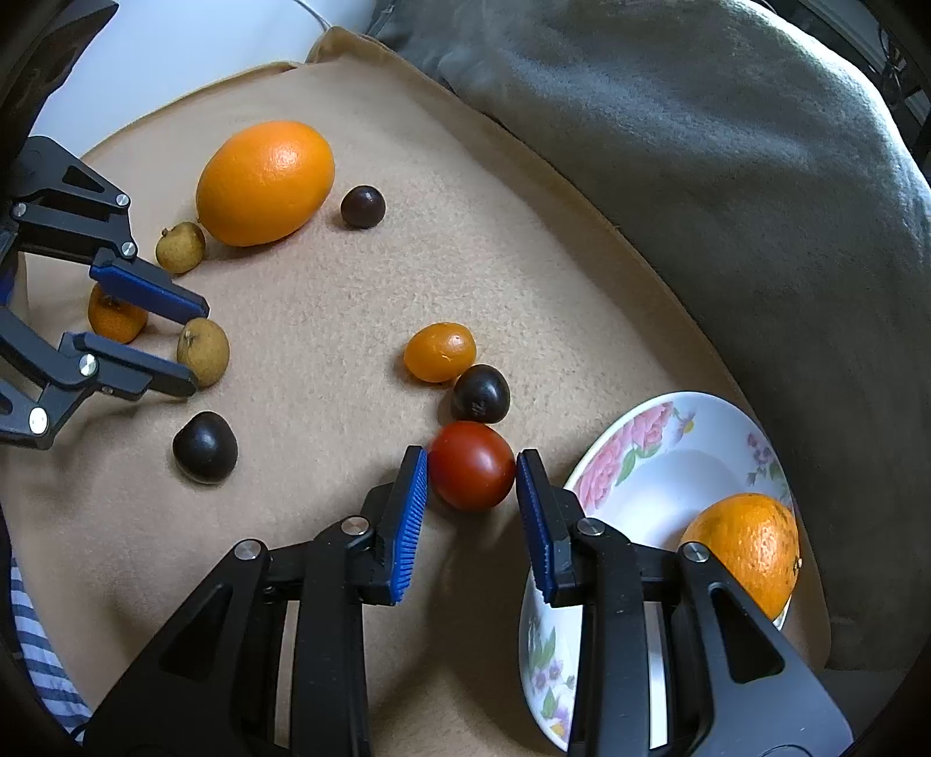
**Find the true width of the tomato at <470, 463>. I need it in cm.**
3.1 centimeters.

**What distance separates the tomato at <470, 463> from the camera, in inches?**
4.5 inches.

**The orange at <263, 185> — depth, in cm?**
12.4 centimeters.

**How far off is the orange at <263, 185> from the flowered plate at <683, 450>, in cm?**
22.6 centimeters.

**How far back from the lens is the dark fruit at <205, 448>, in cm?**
10.1 centimeters.

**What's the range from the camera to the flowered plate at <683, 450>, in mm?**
143 millimeters.

